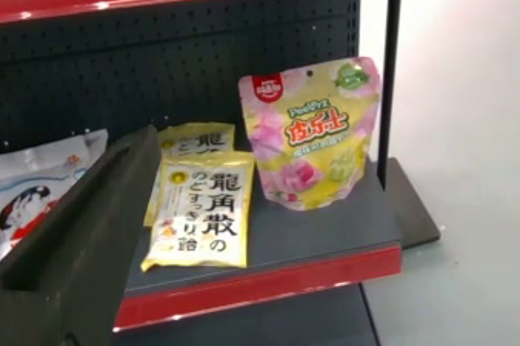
(1) The yellow bag at <199, 237> less wide than 70 millimetres?
(A) No (B) Yes
Solution: A
(2) From this vantage point, how far off is the yellow bag at <199, 237>?
(A) 1368 millimetres (B) 2897 millimetres (C) 647 millimetres (D) 6131 millimetres
Solution: C
